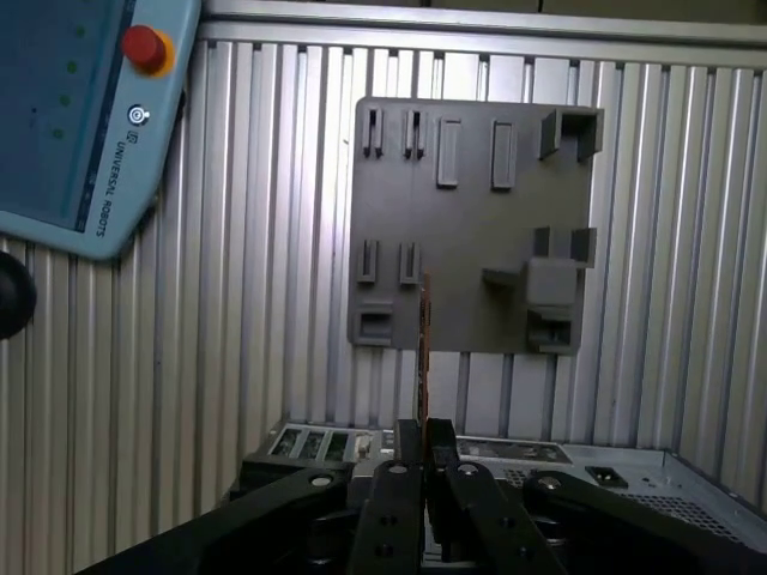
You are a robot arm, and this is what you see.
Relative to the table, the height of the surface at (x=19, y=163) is 0.032m.
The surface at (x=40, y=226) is 0.034m above the table.
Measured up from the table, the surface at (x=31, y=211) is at 0.032m.
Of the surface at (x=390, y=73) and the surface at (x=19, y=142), the surface at (x=390, y=73) is lower.
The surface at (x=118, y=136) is 0.040m above the table.
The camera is 0.422m above the table.
